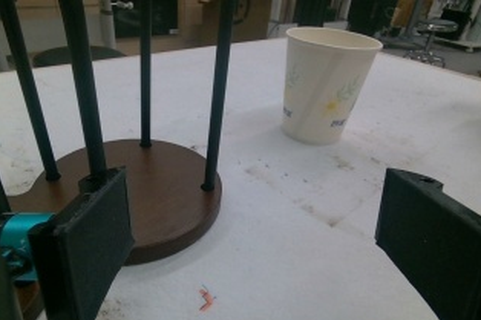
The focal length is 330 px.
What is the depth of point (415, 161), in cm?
27.2
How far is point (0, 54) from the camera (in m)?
1.394
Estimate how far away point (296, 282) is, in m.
0.157
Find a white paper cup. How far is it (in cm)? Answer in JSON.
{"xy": [330, 54], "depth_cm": 23.5}
